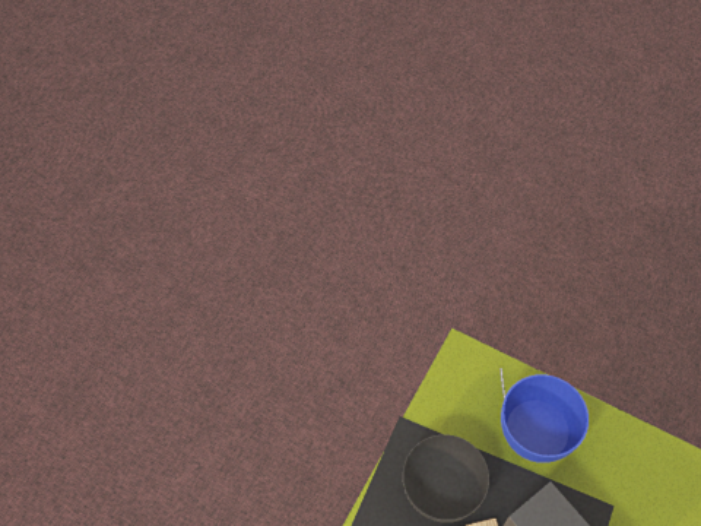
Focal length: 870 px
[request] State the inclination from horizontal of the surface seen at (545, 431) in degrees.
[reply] 0
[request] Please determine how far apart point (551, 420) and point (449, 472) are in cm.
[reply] 15
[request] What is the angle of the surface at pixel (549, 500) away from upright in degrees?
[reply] 90
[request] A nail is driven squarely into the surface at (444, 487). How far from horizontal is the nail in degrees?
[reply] 90
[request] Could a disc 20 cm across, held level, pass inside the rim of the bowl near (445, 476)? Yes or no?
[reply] no
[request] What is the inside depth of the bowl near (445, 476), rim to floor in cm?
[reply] 5
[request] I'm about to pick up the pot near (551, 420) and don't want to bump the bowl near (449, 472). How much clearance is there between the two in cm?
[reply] 4
